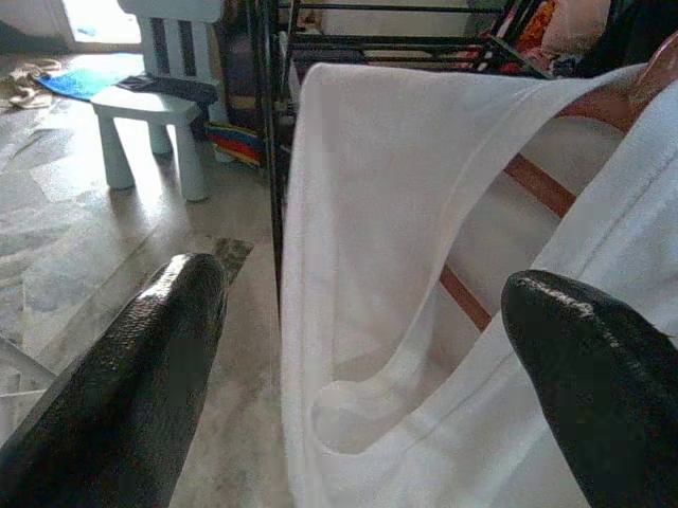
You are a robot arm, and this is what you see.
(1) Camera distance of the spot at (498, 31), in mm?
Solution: The distance between the lens and the spot at (498, 31) is 943 millimetres.
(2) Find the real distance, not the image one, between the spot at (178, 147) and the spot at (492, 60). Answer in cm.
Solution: Measured in 3D, the distance from the spot at (178, 147) to the spot at (492, 60) is 79 centimetres.
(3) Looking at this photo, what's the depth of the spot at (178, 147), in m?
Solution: In this image, the depth of the spot at (178, 147) is roughly 1.11 metres.
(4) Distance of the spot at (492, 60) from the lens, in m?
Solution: The spot at (492, 60) appears at a camera distance of 0.96 metres.
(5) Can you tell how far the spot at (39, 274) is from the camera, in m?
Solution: The spot at (39, 274) has a depth from the camera of 0.99 metres.
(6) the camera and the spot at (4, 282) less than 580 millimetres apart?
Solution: No
